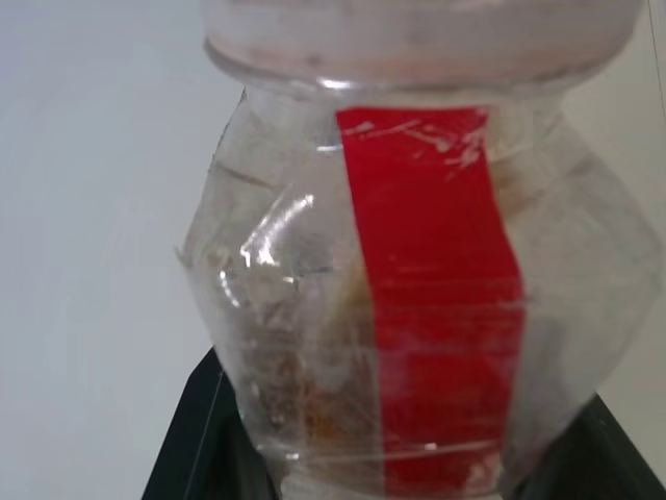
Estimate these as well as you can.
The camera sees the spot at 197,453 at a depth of 2.3 inches.
